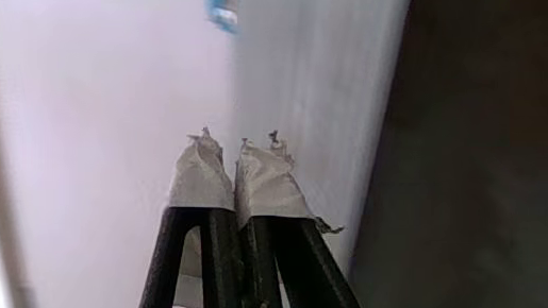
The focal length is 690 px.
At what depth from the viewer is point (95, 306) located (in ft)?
3.215

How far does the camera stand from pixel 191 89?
0.635 m

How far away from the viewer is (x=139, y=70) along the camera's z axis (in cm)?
66.6

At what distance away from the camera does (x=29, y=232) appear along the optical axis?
101.8 cm

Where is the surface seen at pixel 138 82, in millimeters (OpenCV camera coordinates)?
(-137, -72, 677)

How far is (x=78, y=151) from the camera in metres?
0.805

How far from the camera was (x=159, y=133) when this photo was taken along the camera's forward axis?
687 mm

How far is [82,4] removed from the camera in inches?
26.81

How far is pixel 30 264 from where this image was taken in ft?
3.550

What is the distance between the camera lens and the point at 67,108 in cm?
77.5
